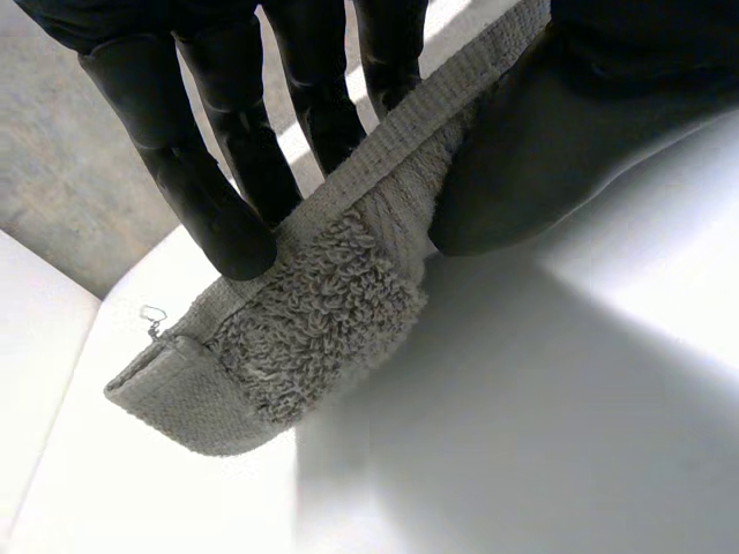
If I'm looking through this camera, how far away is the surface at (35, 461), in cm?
I'd estimate 36.3 cm.
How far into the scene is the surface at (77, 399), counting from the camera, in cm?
Approximately 40.3 cm.
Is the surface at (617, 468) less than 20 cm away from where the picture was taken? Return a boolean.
true
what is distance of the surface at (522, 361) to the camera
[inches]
6.7 in from the camera.
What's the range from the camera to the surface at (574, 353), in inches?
About 6.3 in from the camera.
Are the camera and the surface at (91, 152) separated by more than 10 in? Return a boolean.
true
